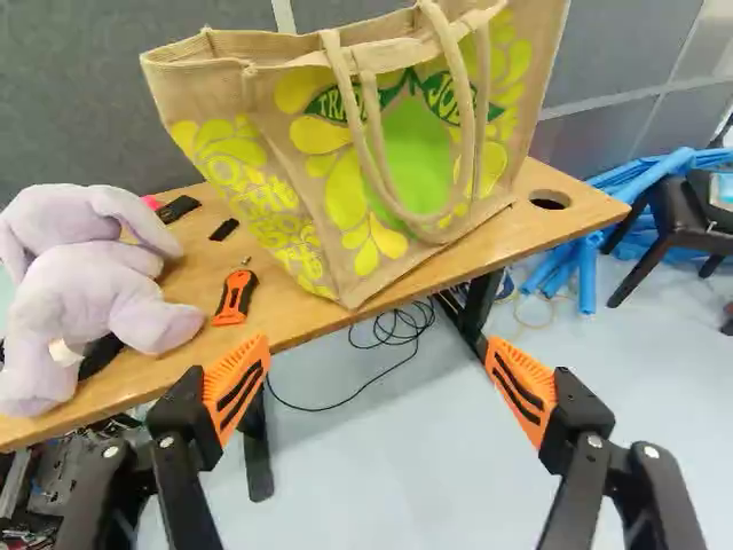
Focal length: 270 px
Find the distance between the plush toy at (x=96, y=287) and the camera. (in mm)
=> 318
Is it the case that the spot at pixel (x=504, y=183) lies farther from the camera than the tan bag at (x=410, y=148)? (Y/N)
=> Y
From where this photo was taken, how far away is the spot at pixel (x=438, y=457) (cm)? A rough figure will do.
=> 86
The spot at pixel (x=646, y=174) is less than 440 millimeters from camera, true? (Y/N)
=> N
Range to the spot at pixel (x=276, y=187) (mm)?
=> 327
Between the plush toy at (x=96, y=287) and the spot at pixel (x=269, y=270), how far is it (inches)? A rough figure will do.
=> 8
